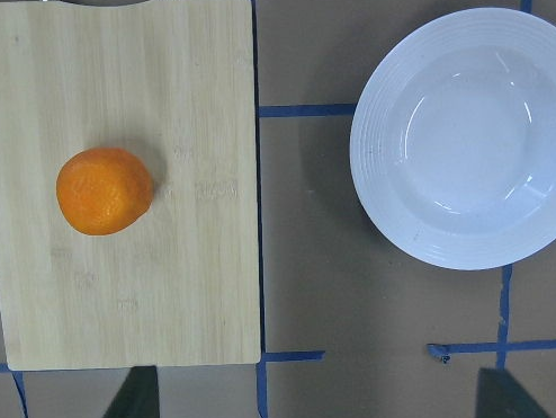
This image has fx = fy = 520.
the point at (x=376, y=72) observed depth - 0.428 meters.
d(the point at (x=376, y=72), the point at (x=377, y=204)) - 0.112 meters.
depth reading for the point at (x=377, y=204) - 0.459 meters.
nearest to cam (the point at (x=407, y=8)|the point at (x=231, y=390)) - The point at (x=407, y=8).
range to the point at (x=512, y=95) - 0.464 meters.
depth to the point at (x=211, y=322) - 0.495 meters.
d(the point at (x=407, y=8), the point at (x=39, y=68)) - 0.320 meters.
